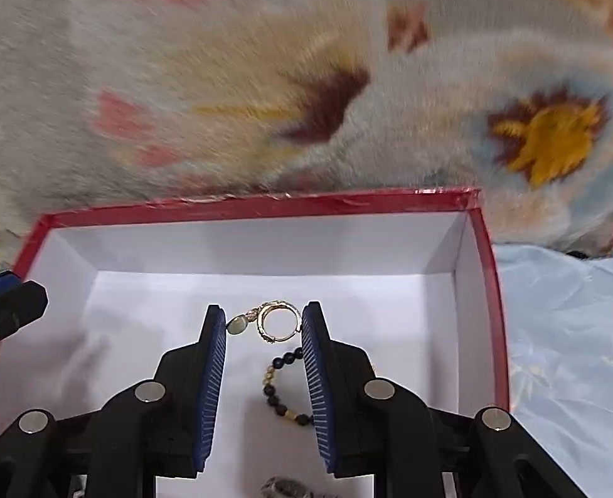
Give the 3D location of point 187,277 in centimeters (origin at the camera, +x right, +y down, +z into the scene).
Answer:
(-9.8, 2.4, 31.2)

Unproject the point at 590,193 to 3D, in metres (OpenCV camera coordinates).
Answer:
(0.185, -0.031, 0.201)

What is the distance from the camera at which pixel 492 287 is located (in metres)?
0.172

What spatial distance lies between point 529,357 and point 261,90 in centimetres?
23.0

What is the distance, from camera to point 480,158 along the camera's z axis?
0.631 feet

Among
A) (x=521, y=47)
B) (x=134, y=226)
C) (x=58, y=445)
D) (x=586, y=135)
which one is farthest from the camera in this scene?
(x=134, y=226)

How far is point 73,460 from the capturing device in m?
0.060

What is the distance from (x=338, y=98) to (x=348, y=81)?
1.1 centimetres

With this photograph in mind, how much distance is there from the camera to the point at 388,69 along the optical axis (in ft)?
0.519

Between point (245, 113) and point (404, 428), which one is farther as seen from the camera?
point (245, 113)

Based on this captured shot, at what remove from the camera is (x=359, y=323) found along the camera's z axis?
0.868ft

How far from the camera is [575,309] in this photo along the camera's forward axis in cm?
22.3

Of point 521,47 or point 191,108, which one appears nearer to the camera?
point 521,47

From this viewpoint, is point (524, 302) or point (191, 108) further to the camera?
point (524, 302)

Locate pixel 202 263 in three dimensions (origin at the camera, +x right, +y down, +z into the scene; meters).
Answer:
(-0.080, 0.012, 0.296)

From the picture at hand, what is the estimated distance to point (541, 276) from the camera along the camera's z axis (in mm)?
241

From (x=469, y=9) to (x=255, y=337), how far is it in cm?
24.1

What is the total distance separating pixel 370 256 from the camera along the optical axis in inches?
10.24

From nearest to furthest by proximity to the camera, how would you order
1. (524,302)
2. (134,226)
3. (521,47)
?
(521,47), (524,302), (134,226)

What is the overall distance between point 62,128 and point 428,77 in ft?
0.718

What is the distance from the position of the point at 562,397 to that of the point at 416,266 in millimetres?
142

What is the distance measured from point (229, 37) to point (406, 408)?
0.506ft

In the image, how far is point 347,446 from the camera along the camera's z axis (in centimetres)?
7.0
